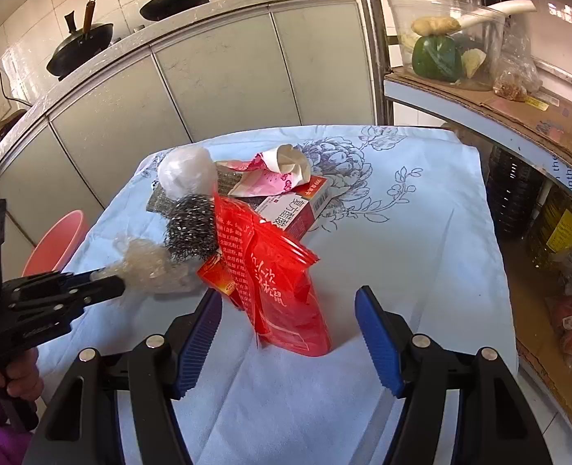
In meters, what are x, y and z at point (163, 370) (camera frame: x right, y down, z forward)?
(-0.038, 0.043, 0.064)

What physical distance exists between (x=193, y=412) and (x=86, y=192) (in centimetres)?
84.7

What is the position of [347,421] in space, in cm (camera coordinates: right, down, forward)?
(3.4, 10.8, 11.1)

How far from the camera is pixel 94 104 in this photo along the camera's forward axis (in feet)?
1.700

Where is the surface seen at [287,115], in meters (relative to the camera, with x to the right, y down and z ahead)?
(0.004, -0.423, 0.851)

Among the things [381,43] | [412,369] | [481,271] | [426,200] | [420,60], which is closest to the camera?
[412,369]

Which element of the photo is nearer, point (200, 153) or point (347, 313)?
point (347, 313)

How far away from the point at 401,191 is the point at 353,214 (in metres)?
0.055

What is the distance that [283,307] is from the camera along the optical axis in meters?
0.109

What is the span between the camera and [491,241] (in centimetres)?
15.0

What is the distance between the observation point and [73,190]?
621 mm

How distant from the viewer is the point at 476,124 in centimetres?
26.4

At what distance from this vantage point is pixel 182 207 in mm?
198

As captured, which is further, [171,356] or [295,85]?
[295,85]

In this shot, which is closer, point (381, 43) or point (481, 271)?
point (481, 271)

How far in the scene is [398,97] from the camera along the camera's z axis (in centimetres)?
38.5

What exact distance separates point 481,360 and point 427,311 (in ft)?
0.288

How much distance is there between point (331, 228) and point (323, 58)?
83.9cm

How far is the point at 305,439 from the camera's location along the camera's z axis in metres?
0.108

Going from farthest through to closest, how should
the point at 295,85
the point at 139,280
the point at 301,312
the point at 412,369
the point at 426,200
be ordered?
the point at 295,85, the point at 426,200, the point at 139,280, the point at 301,312, the point at 412,369

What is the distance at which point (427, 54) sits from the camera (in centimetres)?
28.5

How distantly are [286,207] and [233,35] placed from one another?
717 mm

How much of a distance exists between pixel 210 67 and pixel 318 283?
75.0cm
